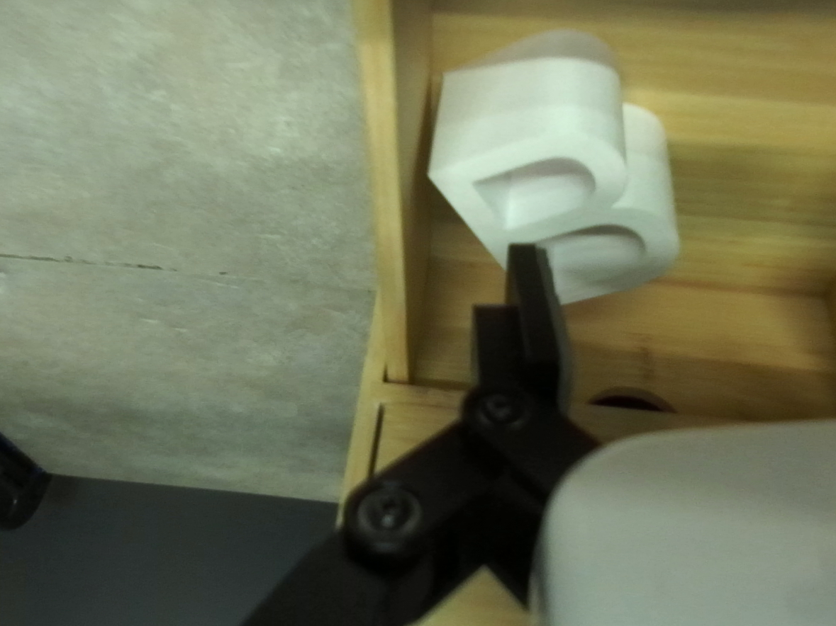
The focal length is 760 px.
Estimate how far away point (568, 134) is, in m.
0.176
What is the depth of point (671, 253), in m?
0.206
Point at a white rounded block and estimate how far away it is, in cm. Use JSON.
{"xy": [542, 99], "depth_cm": 18.2}
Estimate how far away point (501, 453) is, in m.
0.099
